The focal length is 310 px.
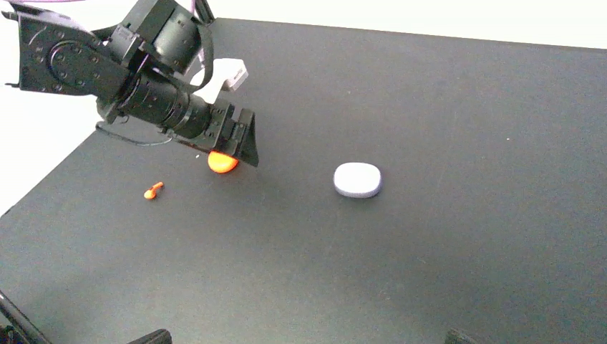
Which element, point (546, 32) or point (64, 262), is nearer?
point (64, 262)

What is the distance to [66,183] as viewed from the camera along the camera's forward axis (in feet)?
1.812

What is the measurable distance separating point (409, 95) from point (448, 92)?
5.8 cm

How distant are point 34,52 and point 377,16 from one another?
1.937 feet

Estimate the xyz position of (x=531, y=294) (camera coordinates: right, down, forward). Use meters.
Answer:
(0.230, 0.121, 0.305)

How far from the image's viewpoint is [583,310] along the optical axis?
11.40 inches

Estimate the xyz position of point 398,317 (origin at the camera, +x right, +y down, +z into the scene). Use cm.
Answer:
(10.2, 14.9, 31.8)

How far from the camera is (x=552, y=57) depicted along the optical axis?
0.488 meters

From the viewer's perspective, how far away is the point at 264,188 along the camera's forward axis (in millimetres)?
451

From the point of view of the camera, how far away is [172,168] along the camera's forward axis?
1.697 ft

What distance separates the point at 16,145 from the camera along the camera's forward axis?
0.589 m

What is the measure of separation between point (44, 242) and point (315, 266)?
1.424ft

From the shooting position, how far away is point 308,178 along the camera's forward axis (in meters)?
0.446

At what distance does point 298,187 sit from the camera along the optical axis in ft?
1.446

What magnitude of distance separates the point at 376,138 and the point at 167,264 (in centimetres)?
34.3

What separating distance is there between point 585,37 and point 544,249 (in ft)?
1.315

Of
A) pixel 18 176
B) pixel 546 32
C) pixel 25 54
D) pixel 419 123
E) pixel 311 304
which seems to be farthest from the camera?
pixel 18 176

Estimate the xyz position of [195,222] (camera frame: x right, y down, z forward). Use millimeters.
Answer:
(-150, 70, 442)

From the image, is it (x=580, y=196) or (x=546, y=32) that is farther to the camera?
(x=546, y=32)

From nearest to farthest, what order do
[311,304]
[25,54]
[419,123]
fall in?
[25,54] → [311,304] → [419,123]

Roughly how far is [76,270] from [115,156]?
216 mm

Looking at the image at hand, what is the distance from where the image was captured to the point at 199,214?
1.473 ft

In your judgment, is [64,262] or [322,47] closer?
[64,262]
